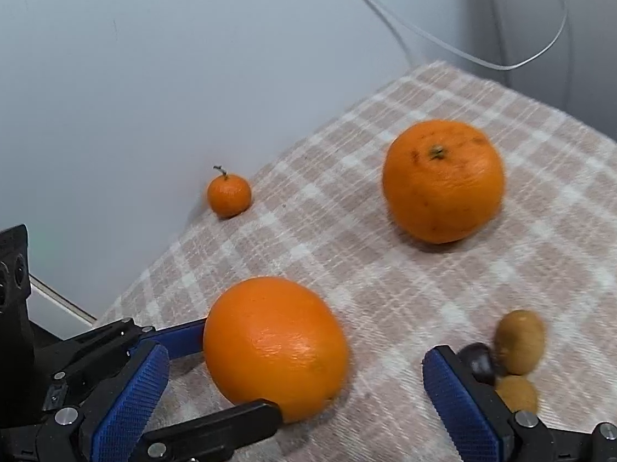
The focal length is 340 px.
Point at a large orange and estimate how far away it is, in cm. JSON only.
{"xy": [274, 342], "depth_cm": 13.0}
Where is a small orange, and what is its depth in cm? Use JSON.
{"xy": [228, 193], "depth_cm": 26.3}
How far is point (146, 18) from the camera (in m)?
0.184
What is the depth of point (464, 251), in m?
0.173
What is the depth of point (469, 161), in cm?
14.6
